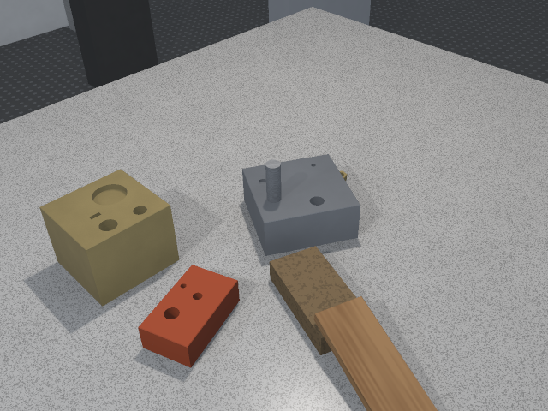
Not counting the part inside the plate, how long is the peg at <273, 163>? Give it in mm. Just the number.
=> 39
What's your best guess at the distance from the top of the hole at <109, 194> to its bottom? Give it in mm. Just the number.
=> 5
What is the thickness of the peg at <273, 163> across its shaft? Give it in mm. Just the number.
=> 14
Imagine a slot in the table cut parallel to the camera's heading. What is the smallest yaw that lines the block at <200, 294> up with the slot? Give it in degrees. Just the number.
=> 27
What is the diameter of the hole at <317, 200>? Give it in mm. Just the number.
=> 14
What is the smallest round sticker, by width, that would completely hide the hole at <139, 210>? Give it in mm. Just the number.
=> 12
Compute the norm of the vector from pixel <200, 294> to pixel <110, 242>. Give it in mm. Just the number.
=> 86
